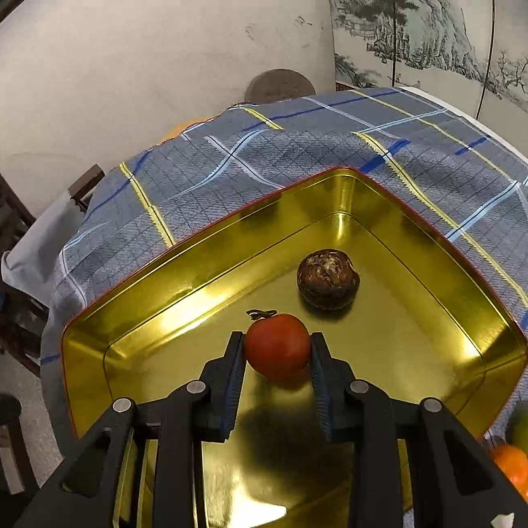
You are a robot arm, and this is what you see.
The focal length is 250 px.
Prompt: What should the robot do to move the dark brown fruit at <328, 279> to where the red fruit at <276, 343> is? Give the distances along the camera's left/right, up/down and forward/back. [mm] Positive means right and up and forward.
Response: -30, -26, -39

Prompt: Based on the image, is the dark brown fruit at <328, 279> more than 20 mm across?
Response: yes

